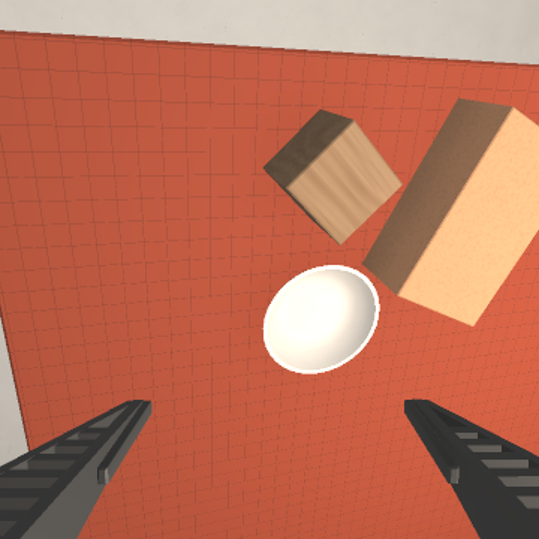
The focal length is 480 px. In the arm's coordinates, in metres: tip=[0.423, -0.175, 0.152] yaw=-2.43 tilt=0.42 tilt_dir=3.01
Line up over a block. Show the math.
Block: pixel (333, 174)
Going straight down, the gripper lands at: (194, 214)
Offset right in the picture ≈ 0.072 m
Offset up in the picture ≈ 0.033 m
Picture right, in the arm's axes = (cos(yaw), sin(yaw)) = (cos(-2.43), sin(-2.43)) = (-0.757, -0.653)
Picture up, in the arm's axes = (-sin(yaw), cos(yaw)) = (0.653, -0.757)
Move = offset right × picture right + offset up × picture up = 0.072 × (-0.757, -0.653) + 0.033 × (0.653, -0.757) = (-0.033, -0.072) m
Goal = tip + move = (0.423, -0.175) + (-0.033, -0.072) = (0.390, -0.247) m
Distance to move = √((-0.033)² + (-0.072)²) = 0.079 m
Already lined up (within 0.02 m)? 0.079 ≥ 0.02, so no
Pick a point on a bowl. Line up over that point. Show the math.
Bowl: pixel (321, 319)
Going straight down, the gripper lands at: (194, 214)
Offset right in the picture ≈ 0.087 m
Offset up in the picture ≈ -0.090 m
Picture right, in the arm's axes = (cos(yaw), sin(yaw)) = (cos(-2.43), sin(-2.43)) = (-0.757, -0.653)
Picture up, in the arm's axes = (-sin(yaw), cos(yaw)) = (0.653, -0.757)
Move = offset right × picture right + offset up × picture up = 0.087 × (-0.757, -0.653) + (-0.090) × (0.653, -0.757) = (-0.125, 0.011) m
Goal = tip + move = (0.423, -0.175) + (-0.125, 0.011) = (0.298, -0.164) m
Distance to move = √((-0.125)² + 0.011²) = 0.125 m
Already lined up (within 0.02 m)? 0.125 ≥ 0.02, so no
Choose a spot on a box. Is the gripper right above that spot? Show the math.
Box: pixel (470, 208)
Going straight down, the gripper lands at: (194, 214)
Offset right in the picture ≈ 0.164 m
Offset up in the picture ≈ 0.005 m
Picture right, in the arm's axes = (cos(yaw), sin(yaw)) = (cos(-2.43), sin(-2.43)) = (-0.757, -0.653)
Picture up, in the arm's axes = (-sin(yaw), cos(yaw)) = (0.653, -0.757)
Move = offset right × picture right + offset up × picture up = 0.164 × (-0.757, -0.653) + 0.005 × (0.653, -0.757) = (-0.121, -0.111) m
Goal = tip + move = (0.423, -0.175) + (-0.121, -0.111) = (0.302, -0.286) m
Distance to move = √((-0.121)² + (-0.111)²) = 0.164 m
Lined up (within 0.02 m)? 0.164 ≥ 0.02, so no
